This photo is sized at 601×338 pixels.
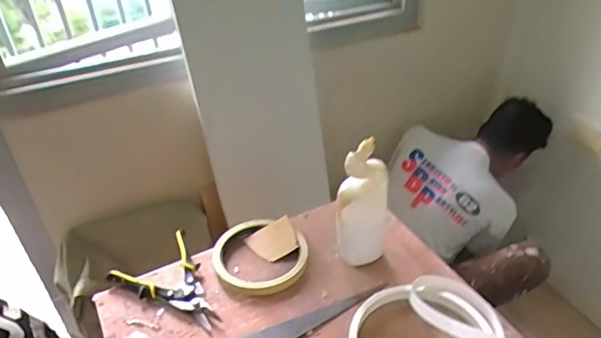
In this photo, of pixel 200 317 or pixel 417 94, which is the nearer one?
pixel 200 317

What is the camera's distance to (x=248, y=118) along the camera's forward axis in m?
1.172

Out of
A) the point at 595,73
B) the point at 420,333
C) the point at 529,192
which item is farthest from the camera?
the point at 529,192

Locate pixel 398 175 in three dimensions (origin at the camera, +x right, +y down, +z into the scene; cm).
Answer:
(30.1, 1.9, 152.7)

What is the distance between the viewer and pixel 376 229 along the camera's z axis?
91.8 centimetres

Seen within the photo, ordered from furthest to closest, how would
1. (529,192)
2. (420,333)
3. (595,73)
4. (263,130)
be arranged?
(529,192)
(595,73)
(263,130)
(420,333)

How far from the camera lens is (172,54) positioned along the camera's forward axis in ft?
4.373

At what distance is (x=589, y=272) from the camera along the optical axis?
1.605 m

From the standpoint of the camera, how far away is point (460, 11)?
1458mm

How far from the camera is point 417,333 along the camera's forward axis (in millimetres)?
818

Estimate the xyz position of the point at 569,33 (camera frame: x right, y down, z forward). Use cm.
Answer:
(77.8, -39.0, 143.7)

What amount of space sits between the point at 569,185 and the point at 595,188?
2.82 inches

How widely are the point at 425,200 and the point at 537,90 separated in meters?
0.505

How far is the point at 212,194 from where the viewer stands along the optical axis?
135.4cm

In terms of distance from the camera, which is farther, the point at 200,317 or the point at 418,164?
the point at 418,164

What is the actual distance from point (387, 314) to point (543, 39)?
1057 millimetres

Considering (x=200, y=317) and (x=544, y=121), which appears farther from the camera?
(x=544, y=121)

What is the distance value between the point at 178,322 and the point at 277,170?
0.540 m

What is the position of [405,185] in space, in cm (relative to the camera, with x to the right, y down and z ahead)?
(31.8, 4.9, 151.6)

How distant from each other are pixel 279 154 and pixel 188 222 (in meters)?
0.369

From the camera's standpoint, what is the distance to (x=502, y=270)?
1.394 metres

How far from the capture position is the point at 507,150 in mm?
1474

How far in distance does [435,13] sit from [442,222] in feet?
2.010
